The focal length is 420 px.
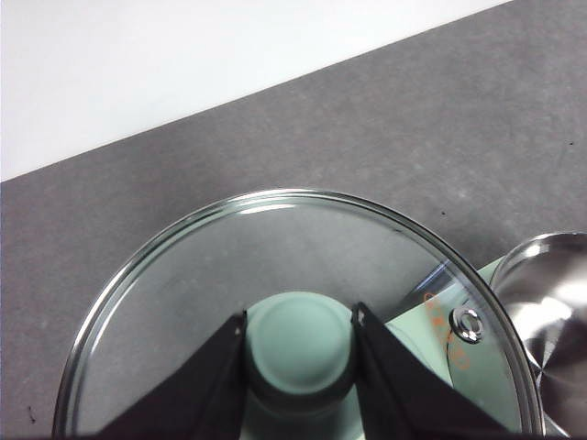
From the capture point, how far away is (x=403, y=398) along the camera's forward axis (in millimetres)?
75

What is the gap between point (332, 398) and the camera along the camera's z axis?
0.323 feet

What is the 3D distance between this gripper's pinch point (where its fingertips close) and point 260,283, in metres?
0.048

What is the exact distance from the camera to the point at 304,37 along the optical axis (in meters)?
0.560

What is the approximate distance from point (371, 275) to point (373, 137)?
0.412 m

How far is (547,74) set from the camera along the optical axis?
62.6 centimetres

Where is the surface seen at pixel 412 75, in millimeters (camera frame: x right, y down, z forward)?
(165, -214, 616)

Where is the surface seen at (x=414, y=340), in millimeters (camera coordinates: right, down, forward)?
(42, 44, 153)

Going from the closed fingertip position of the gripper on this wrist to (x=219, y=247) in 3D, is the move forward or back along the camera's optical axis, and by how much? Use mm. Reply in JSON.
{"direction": "forward", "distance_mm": 40}

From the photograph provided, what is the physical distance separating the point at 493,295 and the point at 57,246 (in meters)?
0.444

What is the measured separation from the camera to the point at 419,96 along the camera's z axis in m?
0.591

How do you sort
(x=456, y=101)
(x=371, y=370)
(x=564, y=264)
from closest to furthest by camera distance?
1. (x=371, y=370)
2. (x=564, y=264)
3. (x=456, y=101)

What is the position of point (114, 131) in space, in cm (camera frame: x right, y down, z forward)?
(-23.1, -11.1, 52.0)

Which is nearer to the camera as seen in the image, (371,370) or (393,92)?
(371,370)

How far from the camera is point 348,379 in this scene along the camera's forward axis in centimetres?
10.0

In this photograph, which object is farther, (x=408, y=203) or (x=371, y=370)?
(x=408, y=203)

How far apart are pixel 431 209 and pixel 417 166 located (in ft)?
0.214

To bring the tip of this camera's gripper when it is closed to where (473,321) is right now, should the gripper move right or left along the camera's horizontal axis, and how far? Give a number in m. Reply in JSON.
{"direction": "right", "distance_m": 0.062}

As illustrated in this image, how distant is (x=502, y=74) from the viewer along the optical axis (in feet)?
2.041

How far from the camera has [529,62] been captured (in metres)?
0.640

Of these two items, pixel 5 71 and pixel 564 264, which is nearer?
pixel 564 264

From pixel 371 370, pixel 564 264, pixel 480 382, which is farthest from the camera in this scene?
pixel 564 264

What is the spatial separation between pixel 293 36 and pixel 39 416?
0.501 m

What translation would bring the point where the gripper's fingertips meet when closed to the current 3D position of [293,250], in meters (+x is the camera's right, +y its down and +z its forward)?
(-0.004, -0.017, 0.050)

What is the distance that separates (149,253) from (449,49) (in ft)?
2.095

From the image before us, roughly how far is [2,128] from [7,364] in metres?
0.243

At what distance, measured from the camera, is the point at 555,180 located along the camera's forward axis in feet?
1.696
